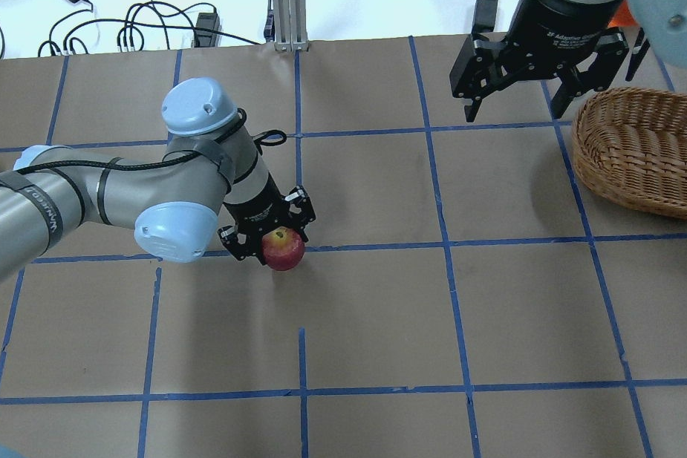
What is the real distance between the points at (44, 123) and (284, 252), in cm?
59.5
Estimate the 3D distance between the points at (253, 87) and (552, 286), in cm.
65.9
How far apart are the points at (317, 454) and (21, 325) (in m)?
0.524
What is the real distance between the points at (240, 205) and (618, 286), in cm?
62.2
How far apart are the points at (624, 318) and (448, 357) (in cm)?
28.3
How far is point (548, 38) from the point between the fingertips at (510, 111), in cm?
14.3
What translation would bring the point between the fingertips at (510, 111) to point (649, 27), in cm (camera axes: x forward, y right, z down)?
-28.7, -4.8, 3.6
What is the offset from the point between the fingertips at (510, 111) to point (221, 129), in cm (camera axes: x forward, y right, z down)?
-1.0, -31.4, 2.2
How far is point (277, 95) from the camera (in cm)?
102.8
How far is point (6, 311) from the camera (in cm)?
86.8
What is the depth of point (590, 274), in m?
0.838
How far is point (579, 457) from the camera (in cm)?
72.8
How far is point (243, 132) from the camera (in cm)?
58.8
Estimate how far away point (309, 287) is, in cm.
85.6
